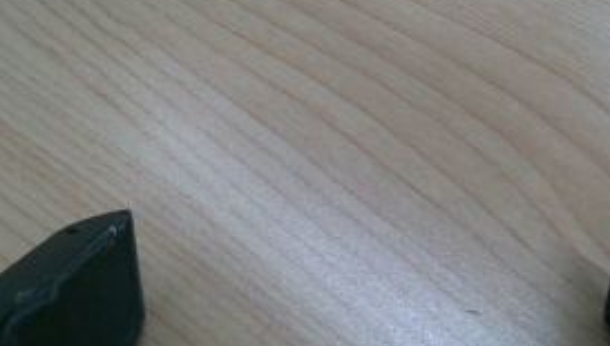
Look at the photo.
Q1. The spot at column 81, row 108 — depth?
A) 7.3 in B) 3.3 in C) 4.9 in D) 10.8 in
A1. C)

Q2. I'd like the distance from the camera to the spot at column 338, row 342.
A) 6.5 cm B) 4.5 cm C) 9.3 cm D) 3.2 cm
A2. C)

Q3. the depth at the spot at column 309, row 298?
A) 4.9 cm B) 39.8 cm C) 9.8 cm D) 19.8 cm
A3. C)

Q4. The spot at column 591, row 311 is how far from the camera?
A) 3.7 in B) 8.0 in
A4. A)

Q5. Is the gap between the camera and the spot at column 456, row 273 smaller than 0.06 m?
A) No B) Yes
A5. A)

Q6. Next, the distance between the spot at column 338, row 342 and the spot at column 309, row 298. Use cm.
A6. 1.1 cm.

